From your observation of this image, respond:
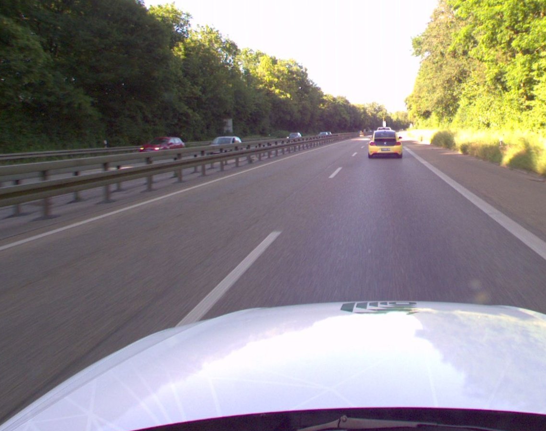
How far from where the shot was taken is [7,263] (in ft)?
21.4

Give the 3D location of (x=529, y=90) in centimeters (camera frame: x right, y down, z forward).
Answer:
(1389, -651, 2237)

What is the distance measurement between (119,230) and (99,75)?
106 ft

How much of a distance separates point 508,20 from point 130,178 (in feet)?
65.6

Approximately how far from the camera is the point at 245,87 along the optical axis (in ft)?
250

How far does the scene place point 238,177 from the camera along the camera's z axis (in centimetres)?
1573

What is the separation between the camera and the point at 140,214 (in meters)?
9.49

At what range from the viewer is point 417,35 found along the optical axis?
57.7 metres

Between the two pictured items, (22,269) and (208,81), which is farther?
(208,81)

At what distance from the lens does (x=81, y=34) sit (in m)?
34.8

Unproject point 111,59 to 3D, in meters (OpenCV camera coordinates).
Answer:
(-11.94, -11.89, 37.05)

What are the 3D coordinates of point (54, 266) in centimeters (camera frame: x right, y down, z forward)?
(-241, 50, 624)

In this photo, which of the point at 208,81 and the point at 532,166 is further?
the point at 208,81

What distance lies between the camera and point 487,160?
65.2ft

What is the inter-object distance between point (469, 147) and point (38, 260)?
22907 millimetres

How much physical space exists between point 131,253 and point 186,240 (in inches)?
31.2

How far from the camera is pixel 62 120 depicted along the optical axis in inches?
1466

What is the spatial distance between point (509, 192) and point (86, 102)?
32.6 meters

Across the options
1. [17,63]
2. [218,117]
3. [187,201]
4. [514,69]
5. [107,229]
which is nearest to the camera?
[107,229]

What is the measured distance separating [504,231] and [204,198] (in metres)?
6.88

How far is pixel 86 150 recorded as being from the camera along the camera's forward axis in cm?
3543

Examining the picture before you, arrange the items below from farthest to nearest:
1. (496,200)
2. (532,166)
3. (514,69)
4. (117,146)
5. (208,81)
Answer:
(208,81) → (117,146) → (514,69) → (532,166) → (496,200)
